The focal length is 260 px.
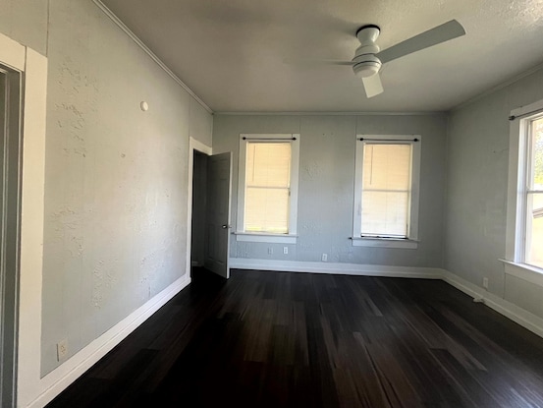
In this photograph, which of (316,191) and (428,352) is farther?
(316,191)

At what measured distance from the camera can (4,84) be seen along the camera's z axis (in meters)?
1.36

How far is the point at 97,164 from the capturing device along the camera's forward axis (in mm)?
1948

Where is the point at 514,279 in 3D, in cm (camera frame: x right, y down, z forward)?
(271, 84, 286)

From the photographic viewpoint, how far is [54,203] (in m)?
1.60

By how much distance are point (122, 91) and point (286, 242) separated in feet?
10.4

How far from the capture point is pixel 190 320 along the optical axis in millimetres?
2698

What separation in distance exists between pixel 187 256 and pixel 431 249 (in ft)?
12.7

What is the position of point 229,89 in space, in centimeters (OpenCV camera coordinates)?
(-57, -154, 342)

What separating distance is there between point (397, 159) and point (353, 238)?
4.93ft

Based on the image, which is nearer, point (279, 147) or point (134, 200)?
point (134, 200)

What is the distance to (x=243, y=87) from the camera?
3.30 m

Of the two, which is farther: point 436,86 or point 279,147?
point 279,147

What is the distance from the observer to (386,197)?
4292mm

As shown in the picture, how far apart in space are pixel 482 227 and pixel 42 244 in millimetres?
4503

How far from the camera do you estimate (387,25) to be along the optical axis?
1.94m

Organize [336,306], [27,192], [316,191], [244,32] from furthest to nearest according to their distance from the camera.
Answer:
1. [316,191]
2. [336,306]
3. [244,32]
4. [27,192]

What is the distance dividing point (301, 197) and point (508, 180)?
267 centimetres

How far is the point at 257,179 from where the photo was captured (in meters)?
4.52

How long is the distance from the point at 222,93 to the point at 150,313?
2.87m

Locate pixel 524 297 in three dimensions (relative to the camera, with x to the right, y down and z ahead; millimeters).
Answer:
(2687, 983, 2719)

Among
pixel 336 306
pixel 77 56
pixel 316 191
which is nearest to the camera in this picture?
pixel 77 56

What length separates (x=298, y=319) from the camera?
277 cm
